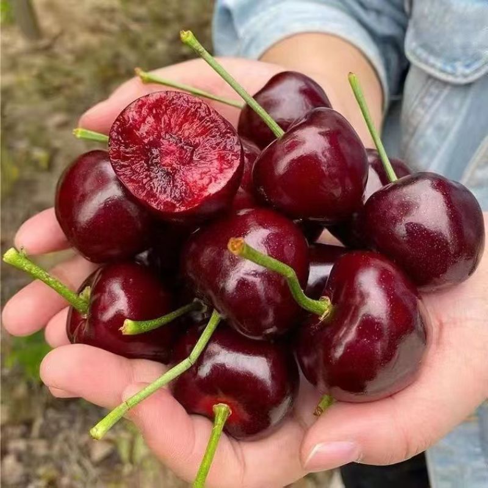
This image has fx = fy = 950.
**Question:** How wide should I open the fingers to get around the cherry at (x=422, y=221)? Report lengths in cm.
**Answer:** 2.5

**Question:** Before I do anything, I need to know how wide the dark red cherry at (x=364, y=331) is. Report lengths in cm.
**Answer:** 3.3

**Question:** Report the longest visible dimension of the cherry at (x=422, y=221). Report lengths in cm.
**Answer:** 5.4

